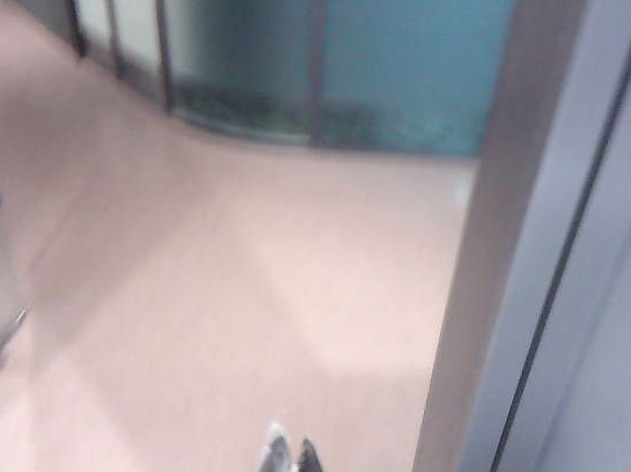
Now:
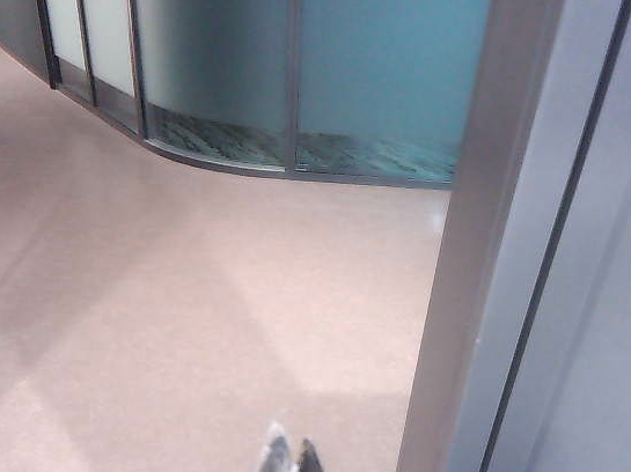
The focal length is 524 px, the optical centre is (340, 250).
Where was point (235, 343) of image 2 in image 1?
[262, 317]
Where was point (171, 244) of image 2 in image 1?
[199, 219]
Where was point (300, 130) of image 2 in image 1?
[325, 103]
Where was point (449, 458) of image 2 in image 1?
[461, 458]
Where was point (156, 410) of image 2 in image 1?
[188, 381]
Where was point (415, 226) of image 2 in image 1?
[440, 199]
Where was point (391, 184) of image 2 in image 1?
[417, 156]
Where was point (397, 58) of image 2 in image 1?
[424, 25]
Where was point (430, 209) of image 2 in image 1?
[455, 181]
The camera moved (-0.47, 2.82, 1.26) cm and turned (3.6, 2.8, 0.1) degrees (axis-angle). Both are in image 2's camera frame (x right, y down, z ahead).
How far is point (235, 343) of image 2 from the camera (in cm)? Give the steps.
Match in image 1: (262, 317)
Lens distortion: small
Corrected for the turn = (262, 317) rotated by (-3.6, -2.8, -0.1) degrees = (235, 352)
Parallax in y = 352 - 343 = 9 px, too small to triangulate
Estimated depth ≈ 147.1 cm
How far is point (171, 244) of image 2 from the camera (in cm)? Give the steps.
Match in image 1: (199, 219)
Lens distortion: small
Corrected for the turn = (199, 219) rotated by (-3.6, -2.8, -0.1) degrees = (171, 252)
Parallax in y = 252 - 244 = 8 px, too small to triangulate
Estimated depth ≈ 190.3 cm
